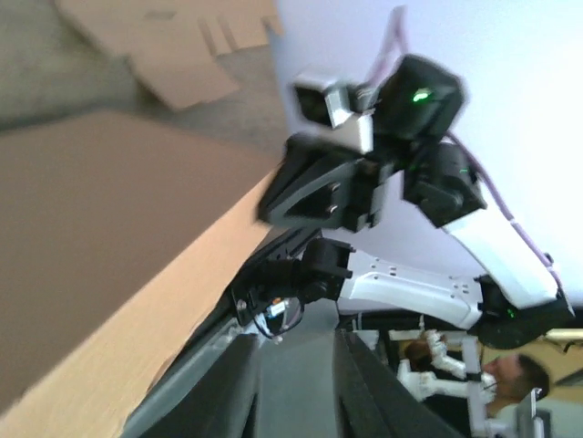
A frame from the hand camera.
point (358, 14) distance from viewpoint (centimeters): 72.7
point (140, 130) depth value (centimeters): 30.8
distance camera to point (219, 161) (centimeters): 28.5
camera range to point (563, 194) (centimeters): 66.7
